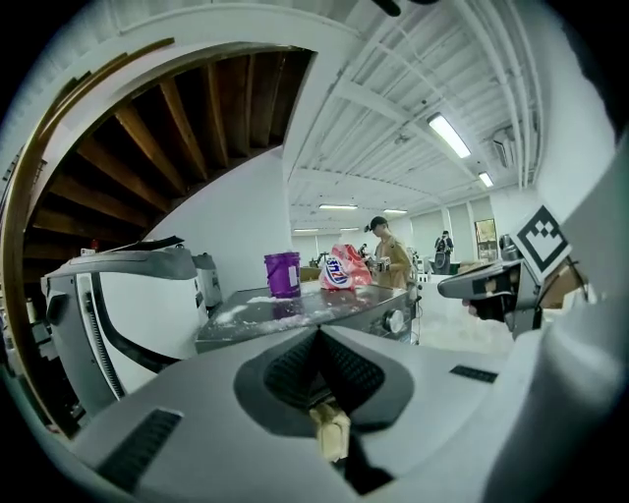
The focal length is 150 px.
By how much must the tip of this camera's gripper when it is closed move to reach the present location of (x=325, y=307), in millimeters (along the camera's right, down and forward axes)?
(24, 94, 278)

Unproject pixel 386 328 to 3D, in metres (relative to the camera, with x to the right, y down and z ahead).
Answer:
(0.197, 0.205, 0.353)

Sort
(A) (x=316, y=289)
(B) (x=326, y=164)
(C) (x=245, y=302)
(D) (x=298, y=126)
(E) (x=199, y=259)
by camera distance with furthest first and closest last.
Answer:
1. (B) (x=326, y=164)
2. (D) (x=298, y=126)
3. (E) (x=199, y=259)
4. (A) (x=316, y=289)
5. (C) (x=245, y=302)

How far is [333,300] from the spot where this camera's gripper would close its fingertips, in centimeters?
34.8

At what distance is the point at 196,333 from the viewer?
0.410m

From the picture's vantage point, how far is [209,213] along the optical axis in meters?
1.362

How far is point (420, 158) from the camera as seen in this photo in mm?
2110

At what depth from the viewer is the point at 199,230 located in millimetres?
1309

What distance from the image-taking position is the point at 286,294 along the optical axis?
58.2cm

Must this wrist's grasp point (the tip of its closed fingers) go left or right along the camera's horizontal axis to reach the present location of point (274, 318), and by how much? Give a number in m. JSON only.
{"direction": "left", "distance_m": 0.103}

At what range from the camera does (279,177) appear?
5.636 ft

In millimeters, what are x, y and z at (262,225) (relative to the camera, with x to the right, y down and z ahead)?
(-573, -310, 1603)

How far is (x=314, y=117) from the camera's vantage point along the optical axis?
1.168 meters

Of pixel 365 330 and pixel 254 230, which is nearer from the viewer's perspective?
pixel 365 330

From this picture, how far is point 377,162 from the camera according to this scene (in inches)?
92.27

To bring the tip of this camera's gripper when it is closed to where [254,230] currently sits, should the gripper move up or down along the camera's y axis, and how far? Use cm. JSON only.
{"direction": "up", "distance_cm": 30.3}

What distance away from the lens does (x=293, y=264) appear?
2.018ft

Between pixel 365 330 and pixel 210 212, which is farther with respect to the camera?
pixel 210 212

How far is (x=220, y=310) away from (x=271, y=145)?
194.4 cm

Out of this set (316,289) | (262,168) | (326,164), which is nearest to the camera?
(316,289)

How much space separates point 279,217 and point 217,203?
71.2 cm

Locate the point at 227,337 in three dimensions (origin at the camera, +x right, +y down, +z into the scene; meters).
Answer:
(-0.169, 0.166, 0.244)

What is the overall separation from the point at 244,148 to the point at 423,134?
2162 mm

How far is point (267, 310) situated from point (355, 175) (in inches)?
123.40

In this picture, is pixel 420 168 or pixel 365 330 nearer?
pixel 365 330

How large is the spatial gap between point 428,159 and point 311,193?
8.547 feet

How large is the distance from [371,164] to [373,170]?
0.787 feet
